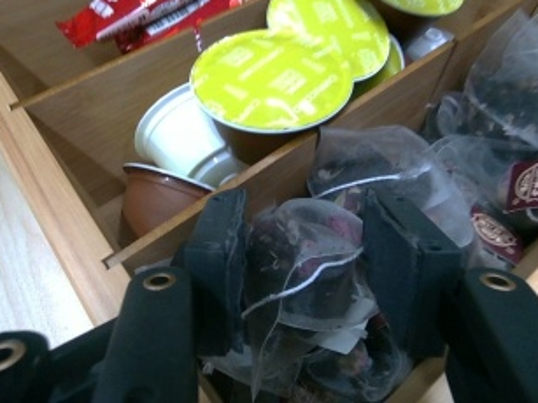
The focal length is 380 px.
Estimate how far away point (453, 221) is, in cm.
9.1
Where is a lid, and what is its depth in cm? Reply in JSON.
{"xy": [272, 83], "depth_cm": 11.8}
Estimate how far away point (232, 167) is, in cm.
14.4
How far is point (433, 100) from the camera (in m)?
0.163
